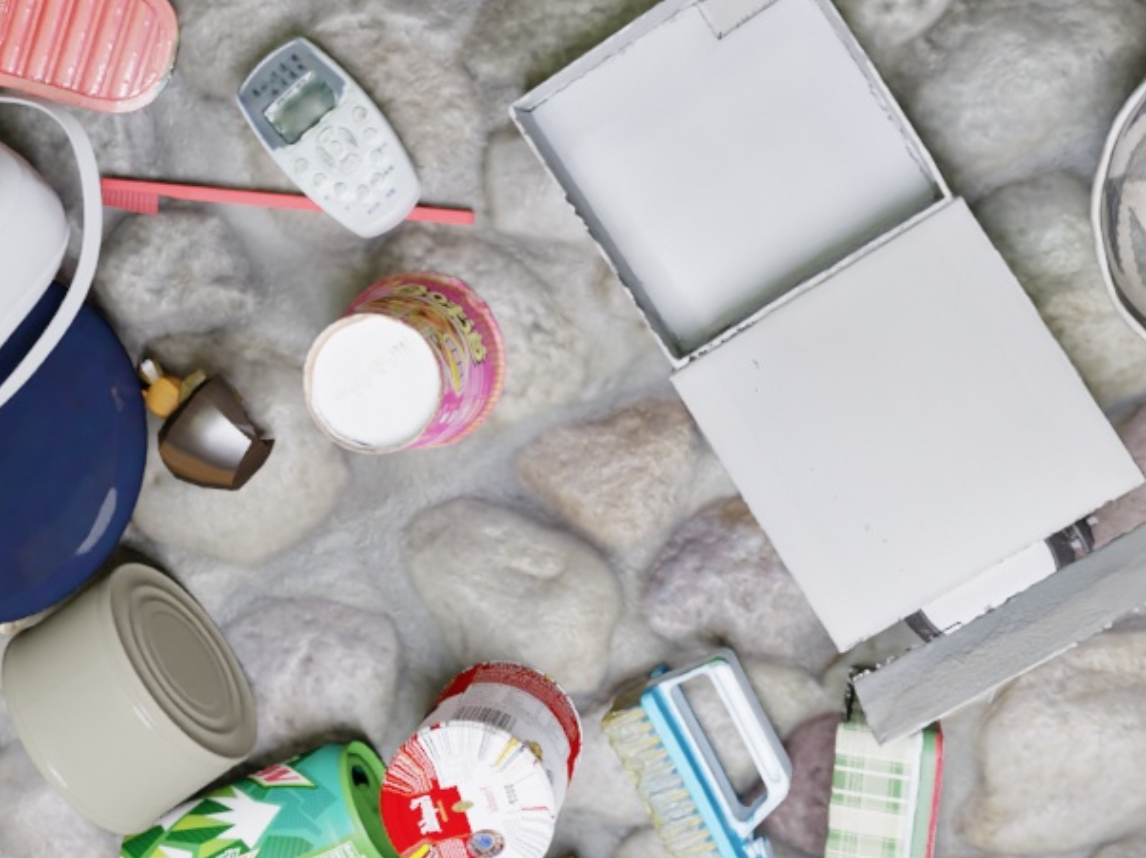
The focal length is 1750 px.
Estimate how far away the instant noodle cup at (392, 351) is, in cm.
89.8
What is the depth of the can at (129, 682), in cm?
94.3
